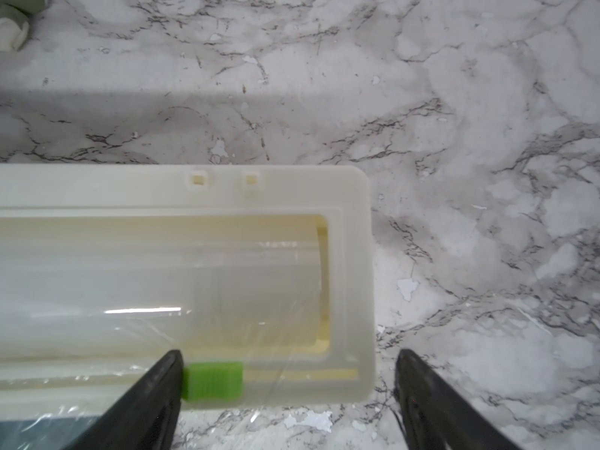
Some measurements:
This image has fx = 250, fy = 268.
Query: Checking: how far is the surface at [188, 51] from my camera right now? I need it in cm. Digits only.
Result: 18
Query: I need to know: is the surface at [426, 271] over 30 centimeters from the camera?
Result: no
Query: Give the depth of the surface at [312, 154] relative to the camera. I need it in cm. Digits only.
Result: 19
Query: which one closer to camera, the surface at [352, 371] or the surface at [492, 417]?
Result: surface at [352, 371]
Query: How far away from the viewer does the surface at [14, 388] sit? I need it in cm. Digits only.
Result: 9
